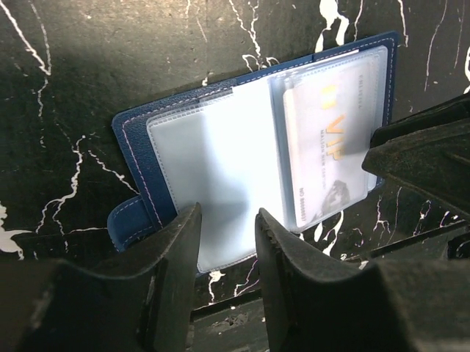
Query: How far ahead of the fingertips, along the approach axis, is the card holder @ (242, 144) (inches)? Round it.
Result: Something like 1 inch.
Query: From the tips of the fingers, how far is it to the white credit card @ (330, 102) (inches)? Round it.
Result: Something like 3 inches.
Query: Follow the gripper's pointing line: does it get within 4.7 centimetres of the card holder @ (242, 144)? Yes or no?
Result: yes
